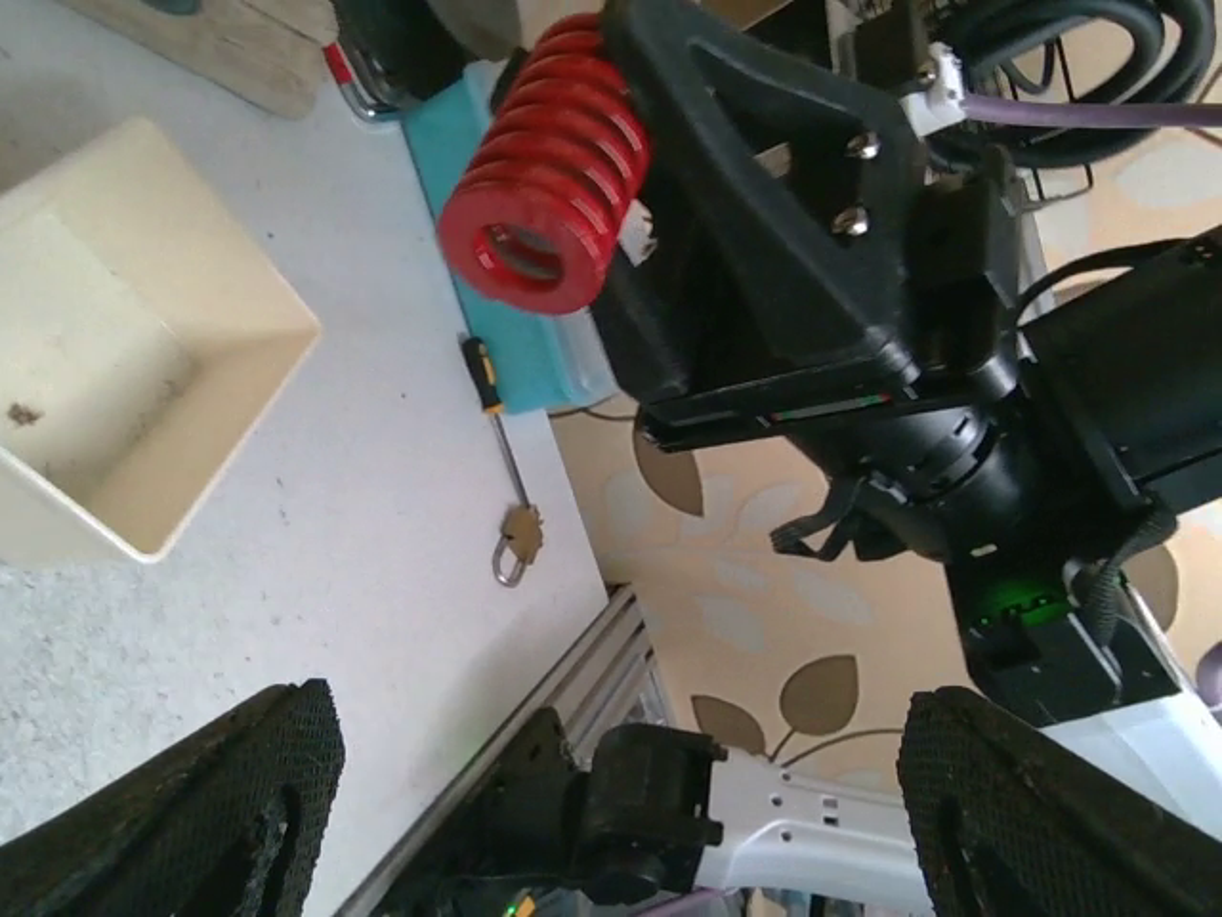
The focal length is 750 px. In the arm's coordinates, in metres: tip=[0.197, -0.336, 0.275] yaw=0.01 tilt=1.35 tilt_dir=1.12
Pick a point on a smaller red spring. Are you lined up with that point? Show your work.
Smaller red spring: pixel (531, 218)
Where the gripper would land if lowered straight down: left of the image
Offset right in the image ~ -0.022 m (as if seen from straight overhead; perspective puts the point's pixel right of the landing spot)
Offset up in the image ~ 0.082 m
Image right, in the arm's axes = (cos(yaw), sin(yaw)) = (cos(0.01), sin(0.01)) = (1.000, 0.010)
Image up, in the arm's axes = (-sin(yaw), cos(yaw)) = (-0.010, 1.000)
Move = offset right * image right + offset up * image up = -0.022 * (1.000, 0.010) + 0.082 * (-0.010, 1.000) = (-0.023, 0.082) m
Goal = tip + move = (0.197, -0.336) + (-0.023, 0.082) = (0.174, -0.254) m
Distance to move = sqrt((-0.023)**2 + 0.082**2) = 0.085 m
Lined up (within 0.02 m)? 0.085 >= 0.02, so no
